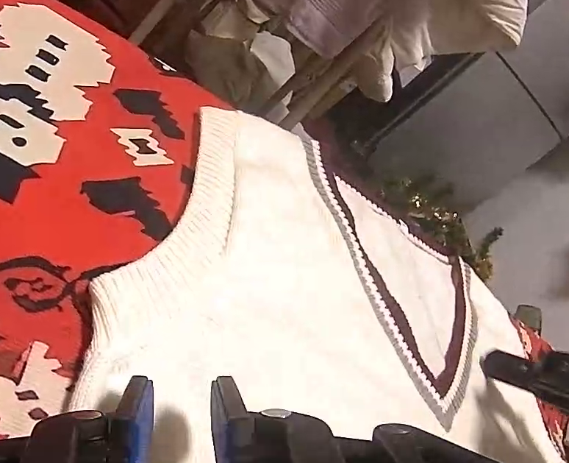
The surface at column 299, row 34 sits 89.4 centimetres from the camera.
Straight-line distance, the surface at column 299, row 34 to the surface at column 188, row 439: 83.5 centimetres.
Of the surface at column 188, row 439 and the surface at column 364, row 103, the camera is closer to the surface at column 188, row 439.
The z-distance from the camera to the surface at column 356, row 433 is 22.9 centimetres.
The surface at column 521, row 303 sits 169.6 centimetres from the camera.
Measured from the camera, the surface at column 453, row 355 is 34.7 centimetres away.
